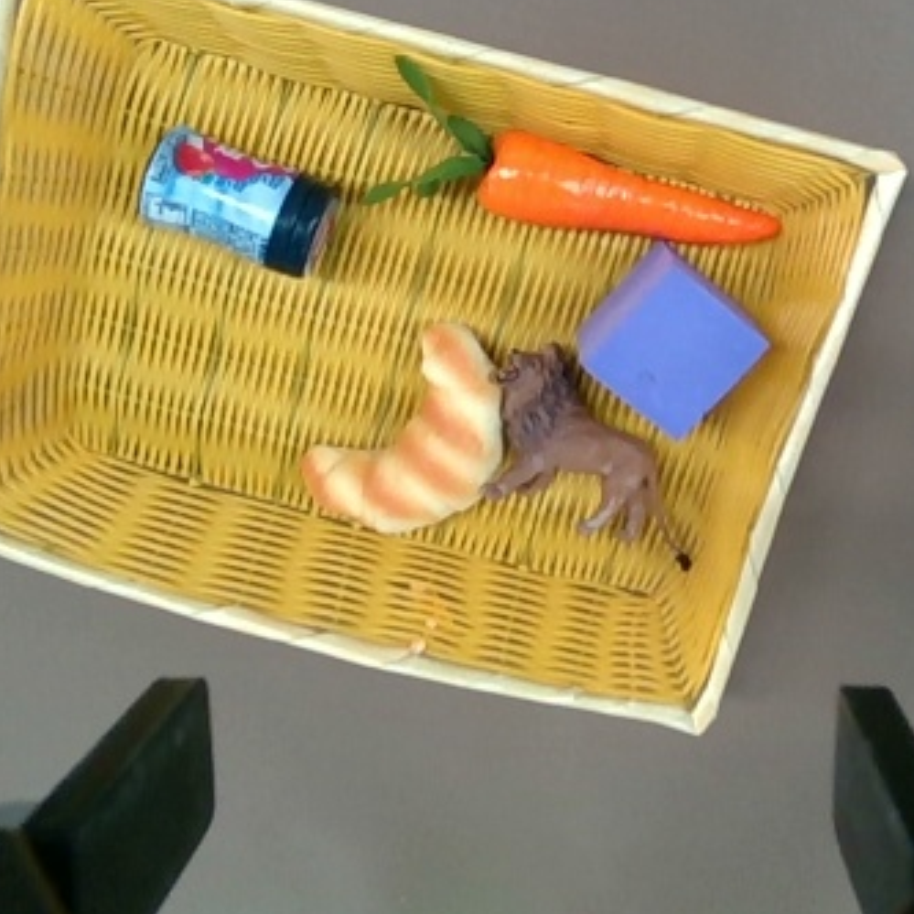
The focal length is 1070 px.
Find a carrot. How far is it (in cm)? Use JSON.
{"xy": [539, 182], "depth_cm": 48.4}
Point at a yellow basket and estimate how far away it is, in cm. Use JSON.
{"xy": [144, 380], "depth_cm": 54.3}
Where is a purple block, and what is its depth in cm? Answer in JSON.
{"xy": [668, 338], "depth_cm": 47.3}
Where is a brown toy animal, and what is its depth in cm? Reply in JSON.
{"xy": [553, 429], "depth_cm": 51.7}
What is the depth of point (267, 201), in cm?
47.5
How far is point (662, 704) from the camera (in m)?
0.514
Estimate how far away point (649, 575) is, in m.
0.560
